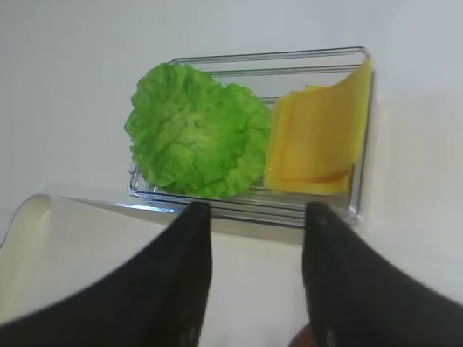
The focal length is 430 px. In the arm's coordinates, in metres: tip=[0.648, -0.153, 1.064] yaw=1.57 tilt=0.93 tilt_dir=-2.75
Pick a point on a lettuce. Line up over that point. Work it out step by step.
Lettuce: pixel (200, 129)
Where the gripper would land: (399, 307)
Error right in the image ≈ -0.145 m
Error up in the image ≈ 0.152 m
Image right, in the arm's axes = (cos(yaw), sin(yaw)) = (cos(1.57), sin(1.57)) = (0.001, 1.000)
Image up, in the arm's axes = (-sin(yaw), cos(yaw)) = (-1.000, 0.001)
Move = error right · image right + error up · image up = -0.145 · (0.001, 1.000) + 0.152 · (-1.000, 0.001) = (-0.152, -0.145) m
Goal = tip + move = (0.648, -0.153) + (-0.152, -0.145) = (0.496, -0.298) m
Distance to move = √((-0.152)² + (-0.145)²) = 0.210 m
Already lined up (within 0.02 m)? 0.210 ≥ 0.02, so no
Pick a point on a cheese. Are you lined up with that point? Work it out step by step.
Cheese: pixel (319, 135)
Where the gripper would land: (399, 307)
Error right in the image ≈ -0.034 m
Error up in the image ≈ 0.122 m
Image right, in the arm's axes = (cos(yaw), sin(yaw)) = (cos(1.57), sin(1.57)) = (0.001, 1.000)
Image up, in the arm's axes = (-sin(yaw), cos(yaw)) = (-1.000, 0.001)
Move = error right · image right + error up · image up = -0.034 · (0.001, 1.000) + 0.122 · (-1.000, 0.001) = (-0.122, -0.034) m
Goal = tip + move = (0.648, -0.153) + (-0.122, -0.034) = (0.526, -0.187) m
Distance to move = √((-0.122)² + (-0.034)²) = 0.127 m
Lined up (within 0.02 m)? 0.127 ≥ 0.02, so no
